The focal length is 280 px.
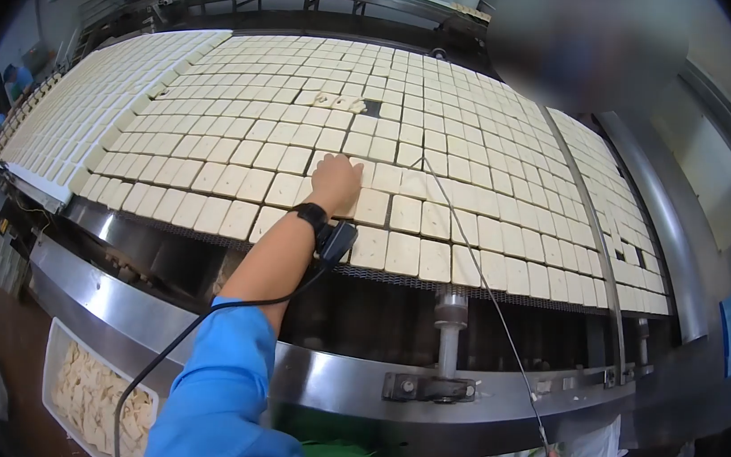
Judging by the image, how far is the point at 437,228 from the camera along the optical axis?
51.9 cm

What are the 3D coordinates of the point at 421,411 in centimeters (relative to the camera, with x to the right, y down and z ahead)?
(11.9, 39.4, 48.9)

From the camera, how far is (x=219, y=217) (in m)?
0.47

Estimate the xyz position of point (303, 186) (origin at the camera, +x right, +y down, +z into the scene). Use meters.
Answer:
(-0.123, -0.083, 0.532)

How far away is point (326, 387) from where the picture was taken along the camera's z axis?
1.638ft

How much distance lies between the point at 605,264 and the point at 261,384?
0.82 meters

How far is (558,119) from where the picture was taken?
992 mm

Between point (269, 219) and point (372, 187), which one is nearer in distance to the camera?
point (269, 219)

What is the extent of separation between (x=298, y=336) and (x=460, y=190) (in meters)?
1.19

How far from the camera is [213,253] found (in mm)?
716

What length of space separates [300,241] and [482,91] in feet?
3.14

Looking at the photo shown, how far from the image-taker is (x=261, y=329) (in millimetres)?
244

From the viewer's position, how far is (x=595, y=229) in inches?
24.63

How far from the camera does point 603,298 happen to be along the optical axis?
494 millimetres

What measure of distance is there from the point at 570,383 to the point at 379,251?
24.84 inches

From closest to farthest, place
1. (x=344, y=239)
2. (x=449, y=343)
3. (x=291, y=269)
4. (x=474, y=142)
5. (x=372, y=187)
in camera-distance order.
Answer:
(x=291, y=269) → (x=344, y=239) → (x=449, y=343) → (x=372, y=187) → (x=474, y=142)

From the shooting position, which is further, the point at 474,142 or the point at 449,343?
the point at 474,142

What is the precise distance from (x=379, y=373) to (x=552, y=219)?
56.9 cm

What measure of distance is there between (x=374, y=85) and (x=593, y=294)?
2.881 ft

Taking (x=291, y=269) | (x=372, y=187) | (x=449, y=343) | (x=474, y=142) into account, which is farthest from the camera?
(x=474, y=142)

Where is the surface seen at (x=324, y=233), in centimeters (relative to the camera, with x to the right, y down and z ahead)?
(-5.7, 0.7, 37.9)

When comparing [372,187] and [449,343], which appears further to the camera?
[372,187]

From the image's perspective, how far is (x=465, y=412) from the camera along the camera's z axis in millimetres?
490
